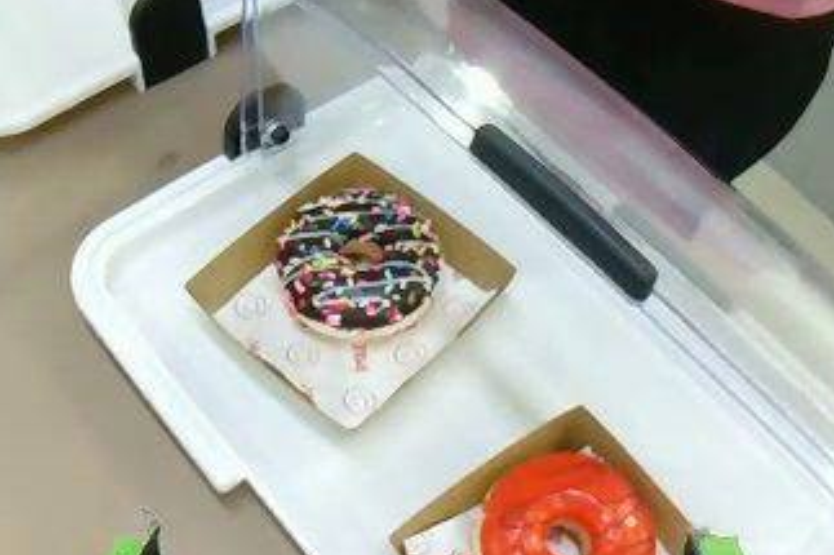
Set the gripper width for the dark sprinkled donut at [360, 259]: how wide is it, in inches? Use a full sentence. The dark sprinkled donut at [360, 259] is approximately 3.6 inches in width.
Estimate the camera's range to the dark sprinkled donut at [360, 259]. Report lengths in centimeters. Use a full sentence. The dark sprinkled donut at [360, 259] appears at a camera distance of 51.9 centimeters.
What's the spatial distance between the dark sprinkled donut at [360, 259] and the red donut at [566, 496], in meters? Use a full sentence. The actual distance between the dark sprinkled donut at [360, 259] and the red donut at [566, 496] is close to 0.173 meters.
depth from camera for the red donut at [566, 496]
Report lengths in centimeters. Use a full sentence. The camera sees the red donut at [566, 496] at a depth of 45.2 centimeters.
